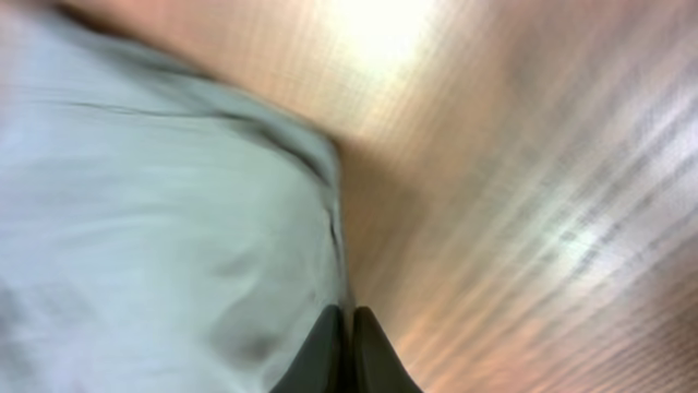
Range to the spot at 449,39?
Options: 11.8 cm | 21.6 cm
11.8 cm
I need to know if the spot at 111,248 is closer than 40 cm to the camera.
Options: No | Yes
Yes
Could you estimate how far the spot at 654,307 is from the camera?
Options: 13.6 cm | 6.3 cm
13.6 cm
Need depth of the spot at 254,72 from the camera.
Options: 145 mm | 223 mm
145 mm
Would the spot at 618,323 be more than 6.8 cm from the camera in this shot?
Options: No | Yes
Yes
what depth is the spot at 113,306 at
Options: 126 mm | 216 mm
216 mm
